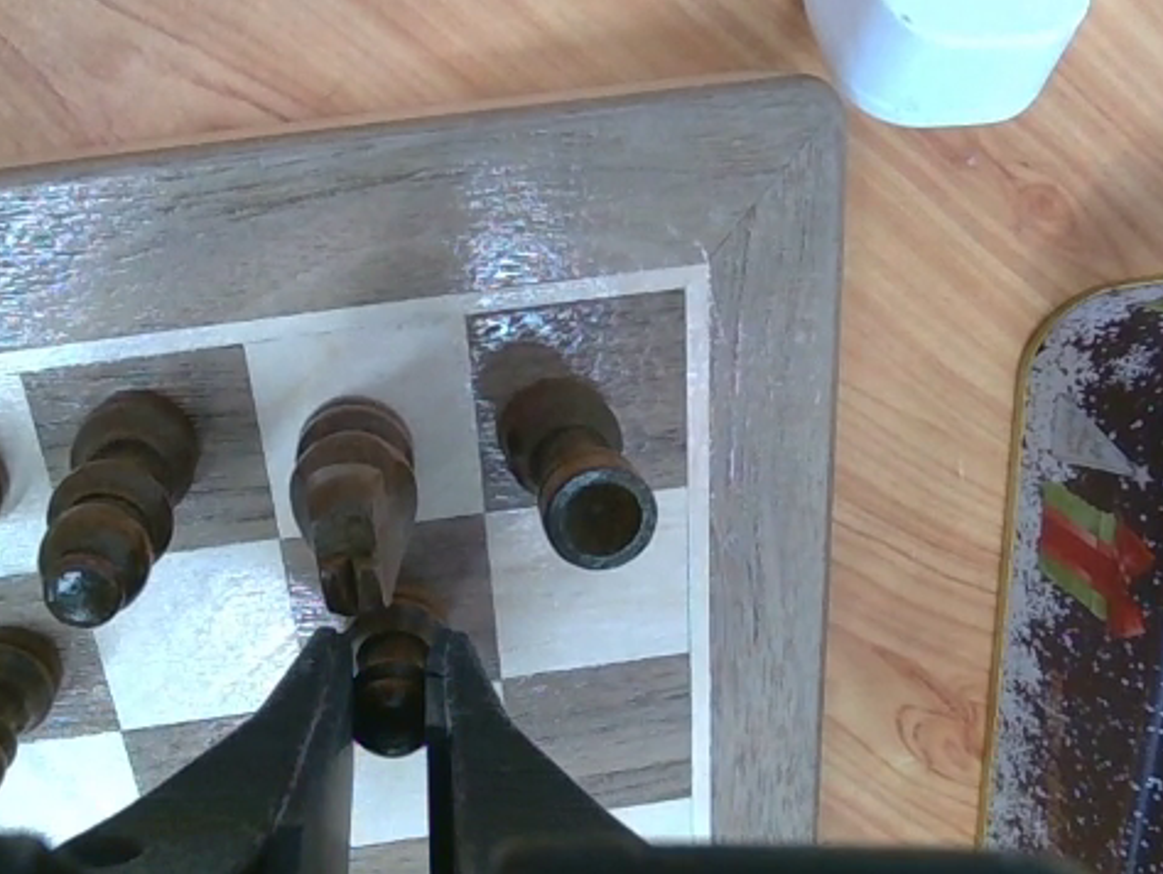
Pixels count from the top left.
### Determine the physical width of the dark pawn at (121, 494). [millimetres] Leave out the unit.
14

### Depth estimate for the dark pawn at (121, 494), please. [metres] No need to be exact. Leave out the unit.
0.12

